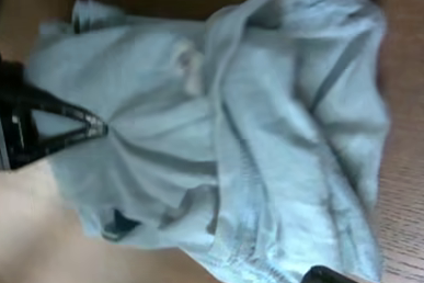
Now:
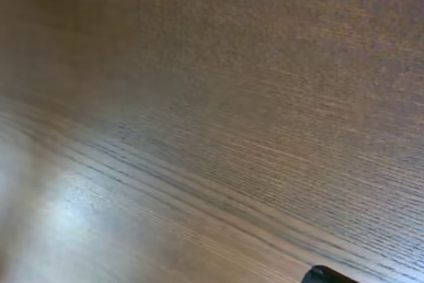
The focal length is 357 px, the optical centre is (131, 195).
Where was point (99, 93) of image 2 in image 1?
hidden
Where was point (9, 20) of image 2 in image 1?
out of view
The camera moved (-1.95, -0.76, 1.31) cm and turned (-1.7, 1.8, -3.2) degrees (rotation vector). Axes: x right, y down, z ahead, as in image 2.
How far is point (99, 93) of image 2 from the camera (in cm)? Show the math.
Same point in image 1: hidden, so can't triangulate
Depth by eye ≈ 29.7 cm
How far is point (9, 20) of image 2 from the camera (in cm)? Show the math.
Same point in image 1: out of view, so can't triangulate
Depth by eye ≈ 32.6 cm
